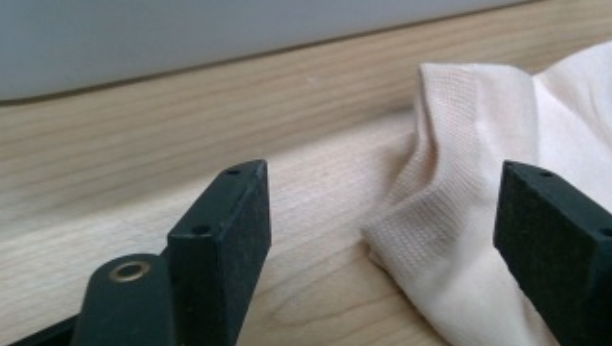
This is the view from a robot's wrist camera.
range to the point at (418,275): 0.11 m.
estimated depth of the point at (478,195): 0.12 m.
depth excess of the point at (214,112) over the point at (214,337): 0.08 m.
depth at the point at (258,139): 0.14 m.
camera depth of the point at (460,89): 0.13 m.
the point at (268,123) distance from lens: 0.14 m.
